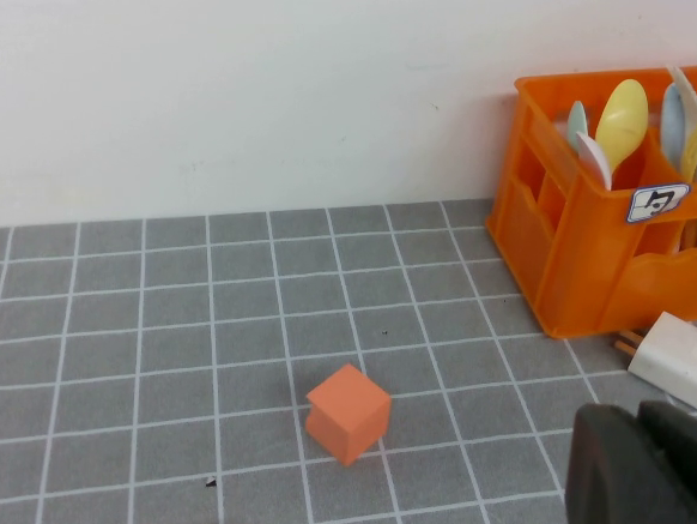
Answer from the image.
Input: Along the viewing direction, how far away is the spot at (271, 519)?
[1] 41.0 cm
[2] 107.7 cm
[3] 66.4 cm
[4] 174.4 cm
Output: [1] 41.0 cm
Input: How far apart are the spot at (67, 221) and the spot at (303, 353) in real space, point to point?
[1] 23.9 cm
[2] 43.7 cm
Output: [1] 23.9 cm
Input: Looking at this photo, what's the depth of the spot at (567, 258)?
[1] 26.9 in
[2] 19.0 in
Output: [2] 19.0 in
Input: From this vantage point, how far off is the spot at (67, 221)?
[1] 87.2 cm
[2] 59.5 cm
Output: [2] 59.5 cm
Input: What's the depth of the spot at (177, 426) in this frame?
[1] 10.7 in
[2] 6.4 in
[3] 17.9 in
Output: [3] 17.9 in
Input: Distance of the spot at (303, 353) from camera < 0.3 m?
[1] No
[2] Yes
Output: [1] No
